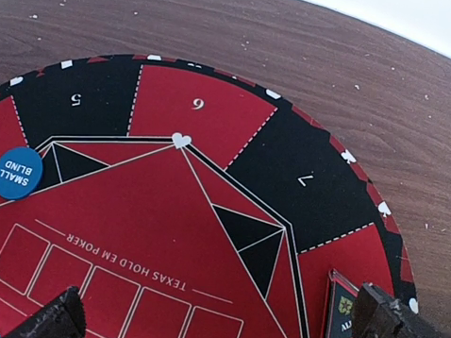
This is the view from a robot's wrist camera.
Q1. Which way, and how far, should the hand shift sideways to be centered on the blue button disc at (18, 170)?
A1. Just about 0.166 m to the left.

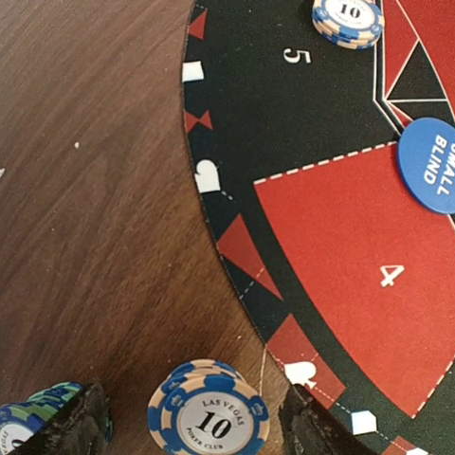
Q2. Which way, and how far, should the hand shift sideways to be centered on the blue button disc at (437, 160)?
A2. Just about 0.116 m to the right.

